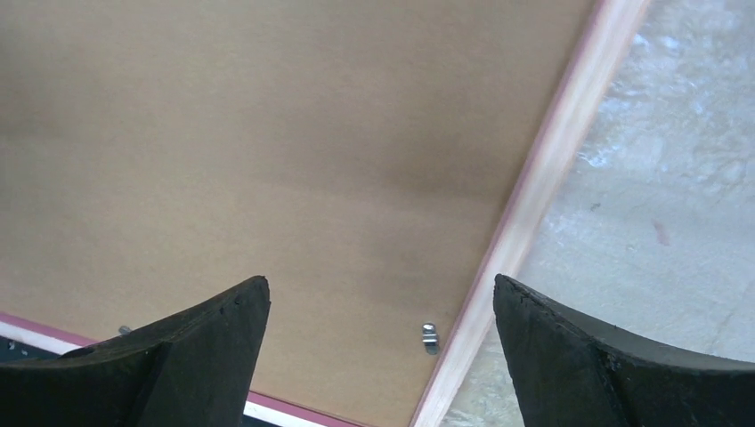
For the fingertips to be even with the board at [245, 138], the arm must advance 0.089 m.
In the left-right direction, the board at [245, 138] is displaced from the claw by 0.072 m to the left.
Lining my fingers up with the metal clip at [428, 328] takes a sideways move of 0.029 m to the right.
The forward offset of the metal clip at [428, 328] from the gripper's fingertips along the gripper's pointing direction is 0.031 m.
